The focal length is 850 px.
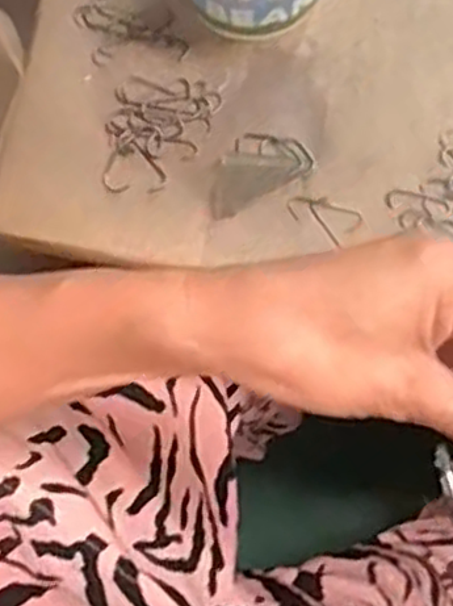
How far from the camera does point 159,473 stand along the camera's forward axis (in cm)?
54.3

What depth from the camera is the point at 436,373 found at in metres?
0.269

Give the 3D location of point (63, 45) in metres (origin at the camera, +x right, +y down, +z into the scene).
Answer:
(-0.090, -0.144, 0.471)

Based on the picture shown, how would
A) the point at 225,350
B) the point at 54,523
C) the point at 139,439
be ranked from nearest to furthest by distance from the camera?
the point at 225,350 < the point at 54,523 < the point at 139,439

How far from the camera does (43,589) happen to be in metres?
0.387

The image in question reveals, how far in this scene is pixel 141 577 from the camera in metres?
0.452

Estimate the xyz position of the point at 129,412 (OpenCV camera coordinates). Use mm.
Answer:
(-62, 70, 552)

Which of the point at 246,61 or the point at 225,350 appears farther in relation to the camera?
the point at 246,61

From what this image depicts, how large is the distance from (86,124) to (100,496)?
0.687 feet

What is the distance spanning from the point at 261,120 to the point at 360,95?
0.182 feet

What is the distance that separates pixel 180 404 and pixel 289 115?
226 mm

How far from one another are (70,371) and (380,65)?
0.264 m

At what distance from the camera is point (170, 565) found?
0.506 m

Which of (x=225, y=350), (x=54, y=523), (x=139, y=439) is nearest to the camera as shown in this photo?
(x=225, y=350)

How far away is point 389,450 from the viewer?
1072 millimetres

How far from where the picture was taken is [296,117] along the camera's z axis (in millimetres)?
455

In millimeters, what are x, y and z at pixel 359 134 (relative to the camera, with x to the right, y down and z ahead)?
(72, -90, 450)

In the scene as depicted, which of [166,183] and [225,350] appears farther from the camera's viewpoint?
[166,183]

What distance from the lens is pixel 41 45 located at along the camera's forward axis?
1.557ft

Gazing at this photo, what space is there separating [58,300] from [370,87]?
248 mm

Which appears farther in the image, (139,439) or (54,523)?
(139,439)

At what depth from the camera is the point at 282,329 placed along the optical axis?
0.844 ft

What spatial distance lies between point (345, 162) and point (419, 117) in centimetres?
4.8
